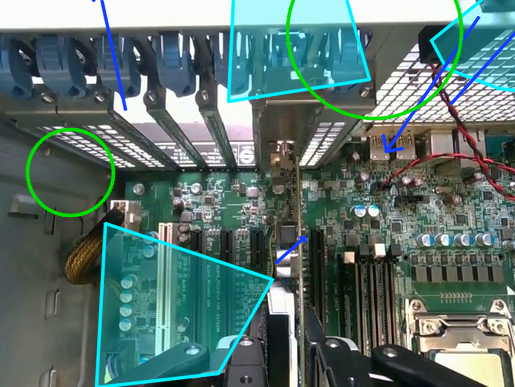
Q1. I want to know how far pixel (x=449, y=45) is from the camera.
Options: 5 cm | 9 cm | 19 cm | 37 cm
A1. 9 cm

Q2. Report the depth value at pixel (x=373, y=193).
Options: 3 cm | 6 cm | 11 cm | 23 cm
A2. 23 cm

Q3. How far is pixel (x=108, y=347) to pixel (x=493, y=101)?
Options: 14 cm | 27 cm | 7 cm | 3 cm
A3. 27 cm

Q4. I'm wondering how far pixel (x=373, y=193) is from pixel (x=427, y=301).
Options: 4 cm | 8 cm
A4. 8 cm

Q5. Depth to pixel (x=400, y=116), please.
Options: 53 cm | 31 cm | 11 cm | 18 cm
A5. 18 cm

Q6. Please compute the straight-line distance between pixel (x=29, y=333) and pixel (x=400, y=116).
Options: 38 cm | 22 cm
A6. 22 cm

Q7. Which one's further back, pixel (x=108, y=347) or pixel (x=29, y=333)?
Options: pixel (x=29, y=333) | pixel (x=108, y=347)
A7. pixel (x=108, y=347)

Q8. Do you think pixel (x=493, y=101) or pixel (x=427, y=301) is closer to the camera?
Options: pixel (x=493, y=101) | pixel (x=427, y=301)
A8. pixel (x=493, y=101)

